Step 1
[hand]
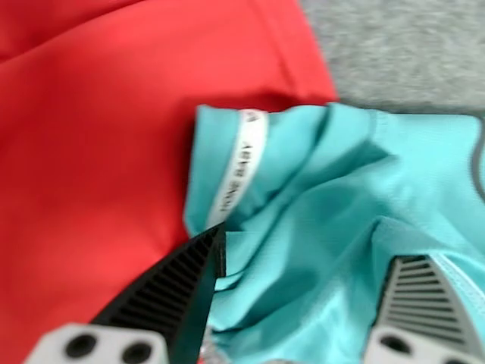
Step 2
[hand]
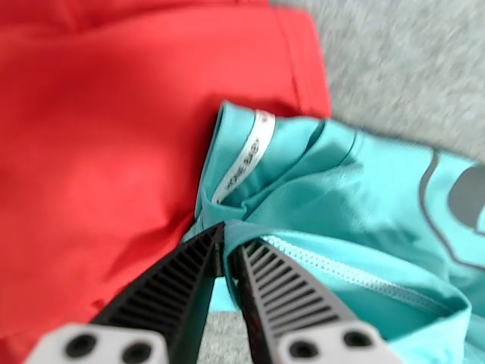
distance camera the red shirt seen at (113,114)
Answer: 16.9 centimetres
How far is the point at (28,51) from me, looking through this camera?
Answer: 16.4 centimetres
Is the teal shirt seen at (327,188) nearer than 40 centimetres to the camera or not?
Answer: yes
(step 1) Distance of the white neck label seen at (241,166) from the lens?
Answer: 13.8 centimetres
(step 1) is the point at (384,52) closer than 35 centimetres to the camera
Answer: yes
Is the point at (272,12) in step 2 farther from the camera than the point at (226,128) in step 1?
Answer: yes
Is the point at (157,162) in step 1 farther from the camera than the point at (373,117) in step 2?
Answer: no
